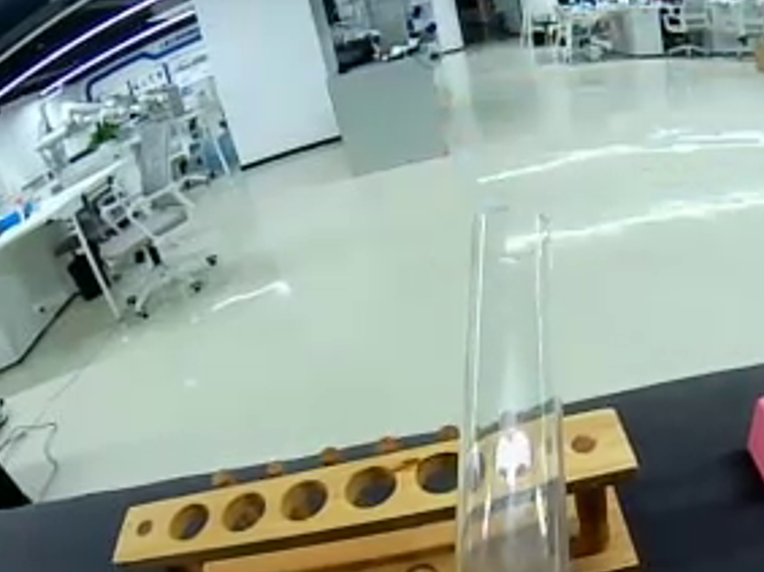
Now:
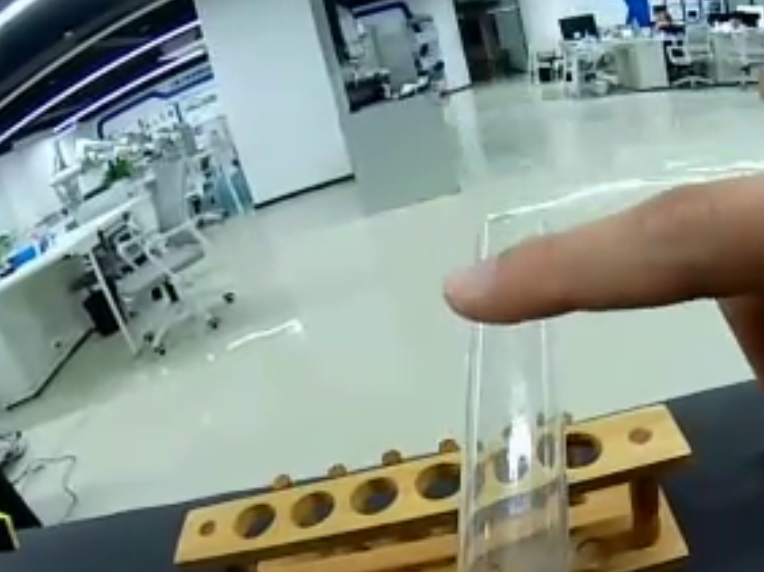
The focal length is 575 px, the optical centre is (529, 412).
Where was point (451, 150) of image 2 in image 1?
[441, 113]
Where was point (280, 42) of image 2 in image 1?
[270, 3]
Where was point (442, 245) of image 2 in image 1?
[428, 208]
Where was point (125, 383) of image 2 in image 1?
[109, 347]
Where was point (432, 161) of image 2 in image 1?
[421, 124]
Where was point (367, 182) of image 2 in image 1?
[354, 145]
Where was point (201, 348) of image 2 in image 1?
[185, 311]
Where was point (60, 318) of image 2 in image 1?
[45, 282]
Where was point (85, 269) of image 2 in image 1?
[68, 233]
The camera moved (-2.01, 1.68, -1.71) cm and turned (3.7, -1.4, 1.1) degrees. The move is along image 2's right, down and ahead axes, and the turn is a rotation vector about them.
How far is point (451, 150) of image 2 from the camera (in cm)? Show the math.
In image 1: (441, 113)
Lens distortion: too large to triangulate
Depth ≈ 344.4 cm
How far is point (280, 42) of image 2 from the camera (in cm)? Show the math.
In image 1: (270, 3)
Lens distortion: too large to triangulate
Depth ≈ 373.1 cm
